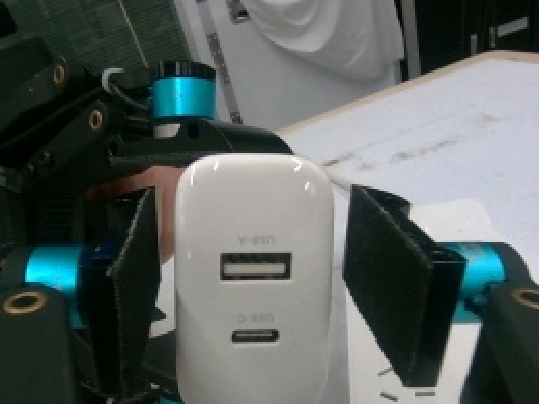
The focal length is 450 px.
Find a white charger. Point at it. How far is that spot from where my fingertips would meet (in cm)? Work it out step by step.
Where the fingertips would meet: at (253, 274), depth ≈ 11.2 cm
White charger: at (282, 255), depth ≈ 9.5 cm
Ahead = object depth − fingertip depth = 9.5 − 11.2 = -1.7 cm
Right of the fingertips ≈ 0.5 cm
Down from the fingertips ≈ -0.5 cm
Total distance = √(ahead² + right² + down²) = √((-1.7)² + 0.5² + (-0.5)²) = 1.8 cm
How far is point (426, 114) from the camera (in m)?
0.503
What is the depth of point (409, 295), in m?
0.081
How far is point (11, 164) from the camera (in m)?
0.146
